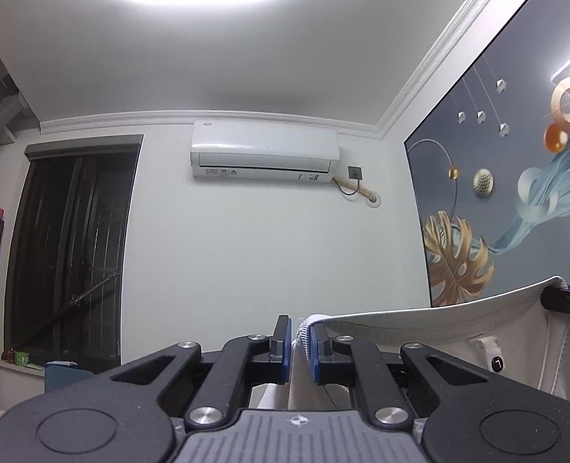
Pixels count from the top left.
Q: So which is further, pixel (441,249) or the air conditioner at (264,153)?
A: air conditioner at (264,153)
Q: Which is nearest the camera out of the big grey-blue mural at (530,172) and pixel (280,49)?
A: big grey-blue mural at (530,172)
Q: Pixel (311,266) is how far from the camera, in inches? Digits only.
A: 69.5
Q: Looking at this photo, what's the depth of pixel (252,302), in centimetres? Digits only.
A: 166.5
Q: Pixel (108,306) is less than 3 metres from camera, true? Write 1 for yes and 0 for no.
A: 1
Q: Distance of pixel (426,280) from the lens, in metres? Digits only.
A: 1.516
